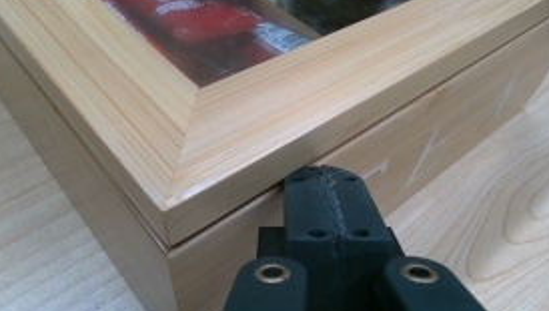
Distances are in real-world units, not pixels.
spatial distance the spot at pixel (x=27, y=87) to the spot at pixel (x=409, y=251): 15.0 centimeters
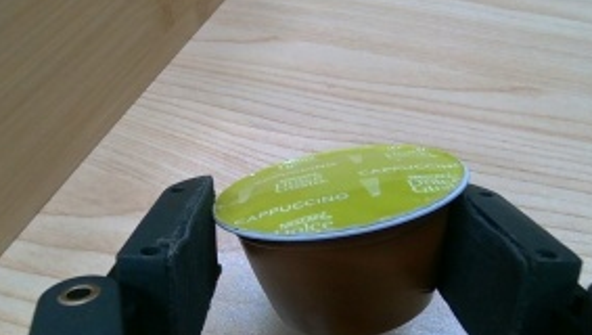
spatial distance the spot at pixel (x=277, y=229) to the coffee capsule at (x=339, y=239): 1.1 centimeters
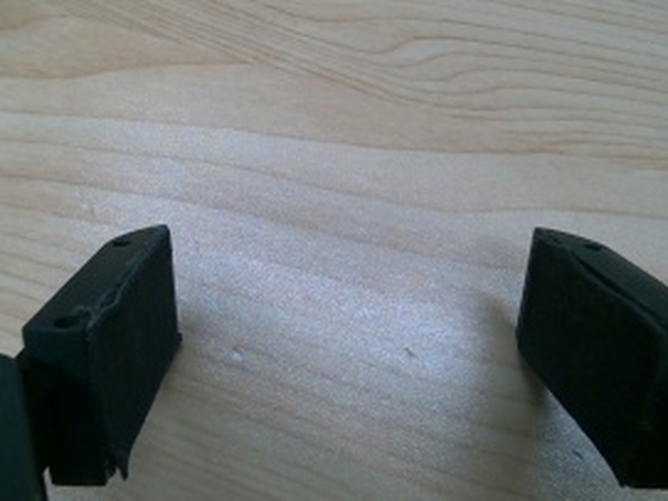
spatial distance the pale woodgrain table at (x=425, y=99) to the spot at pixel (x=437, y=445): 8.2 centimeters
